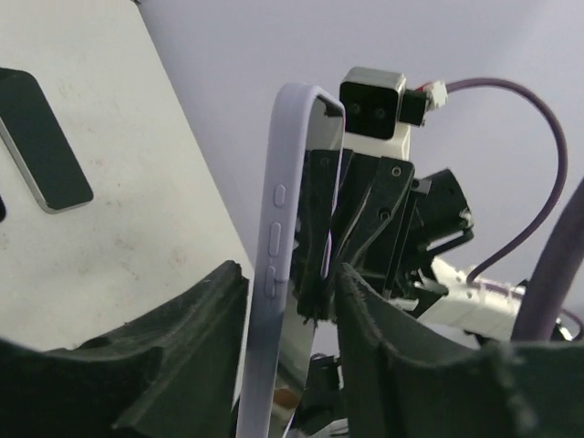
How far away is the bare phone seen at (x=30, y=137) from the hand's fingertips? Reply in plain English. The distance from the fingertips to the bare phone seen at (x=30, y=137) is 0.362 m.
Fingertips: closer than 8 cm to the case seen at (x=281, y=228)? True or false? True
